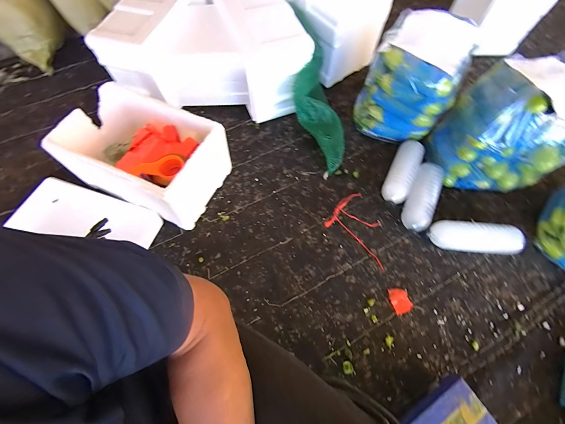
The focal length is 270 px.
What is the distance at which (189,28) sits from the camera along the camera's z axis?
0.929 m

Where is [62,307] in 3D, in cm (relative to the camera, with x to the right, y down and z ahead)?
(-13.3, 5.8, 16.4)

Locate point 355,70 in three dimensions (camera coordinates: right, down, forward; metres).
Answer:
(0.315, -0.611, 1.169)

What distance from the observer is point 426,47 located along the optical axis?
796 millimetres

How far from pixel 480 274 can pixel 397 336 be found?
331mm

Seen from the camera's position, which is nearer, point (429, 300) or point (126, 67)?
point (429, 300)

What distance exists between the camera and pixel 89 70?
4.084 ft

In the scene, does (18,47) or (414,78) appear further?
(18,47)

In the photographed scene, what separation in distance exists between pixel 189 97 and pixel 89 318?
1.032 meters

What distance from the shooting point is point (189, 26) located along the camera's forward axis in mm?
930

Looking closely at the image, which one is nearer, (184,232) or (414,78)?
(414,78)

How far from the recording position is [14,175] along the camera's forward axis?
1000mm

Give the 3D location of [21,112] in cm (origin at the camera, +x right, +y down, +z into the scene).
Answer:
(-110.9, -42.2, 114.8)

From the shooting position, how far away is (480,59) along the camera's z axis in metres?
1.233

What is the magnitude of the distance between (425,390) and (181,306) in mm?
728

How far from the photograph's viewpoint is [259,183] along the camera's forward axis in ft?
3.203

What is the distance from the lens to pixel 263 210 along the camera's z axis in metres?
0.930

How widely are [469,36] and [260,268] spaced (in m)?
0.921

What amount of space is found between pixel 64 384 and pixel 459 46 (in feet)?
3.515

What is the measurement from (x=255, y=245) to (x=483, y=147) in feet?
2.373

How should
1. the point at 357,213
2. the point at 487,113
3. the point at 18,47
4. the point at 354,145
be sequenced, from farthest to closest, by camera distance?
the point at 18,47 > the point at 354,145 > the point at 357,213 > the point at 487,113

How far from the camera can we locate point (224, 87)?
3.289 feet

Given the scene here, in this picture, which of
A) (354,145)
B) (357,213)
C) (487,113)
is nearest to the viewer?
(487,113)
